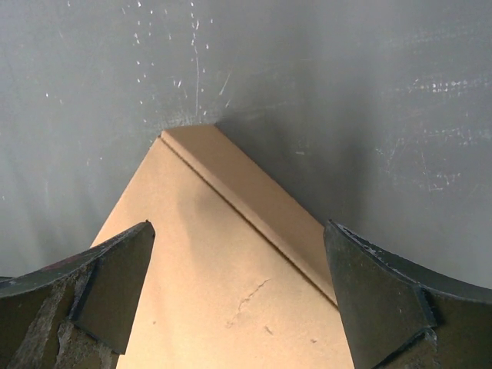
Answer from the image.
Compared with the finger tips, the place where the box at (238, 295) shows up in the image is lower.
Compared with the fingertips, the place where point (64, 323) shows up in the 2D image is lower.
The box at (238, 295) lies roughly 4.7 cm from the fingertips.
